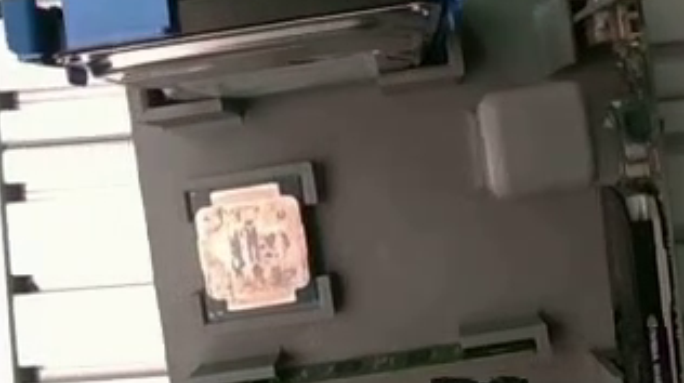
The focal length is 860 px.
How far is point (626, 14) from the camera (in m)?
0.287
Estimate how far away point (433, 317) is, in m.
0.359
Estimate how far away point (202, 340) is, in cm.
35.9
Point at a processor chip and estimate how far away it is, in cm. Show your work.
Location: (254, 245)
Edges: (244, 186), (260, 309)
Span in pixels = sqrt((260 - 244)**2 + (309 - 186)**2) = 124 px
Physical span ~ 5.0 cm
Depth = focal length * physical span / span in pixels = 860 * 5.0 / 124 = 34.7 cm
